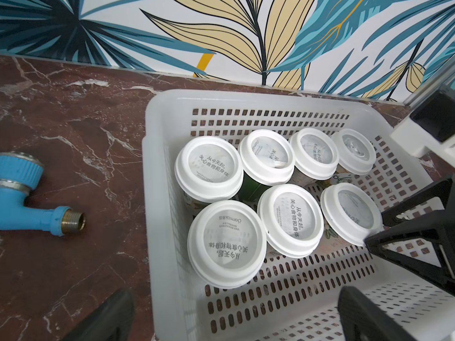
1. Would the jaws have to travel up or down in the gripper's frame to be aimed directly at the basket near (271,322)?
down
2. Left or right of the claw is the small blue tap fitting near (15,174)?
left
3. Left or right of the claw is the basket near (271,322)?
right
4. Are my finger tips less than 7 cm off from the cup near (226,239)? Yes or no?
no
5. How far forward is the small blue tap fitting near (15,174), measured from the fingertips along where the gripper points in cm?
13
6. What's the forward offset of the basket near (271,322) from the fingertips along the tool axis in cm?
8
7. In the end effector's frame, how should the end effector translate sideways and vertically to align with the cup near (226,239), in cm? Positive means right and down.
[-1, 5]
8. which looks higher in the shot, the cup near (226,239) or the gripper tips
the cup near (226,239)
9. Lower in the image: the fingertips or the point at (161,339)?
the point at (161,339)
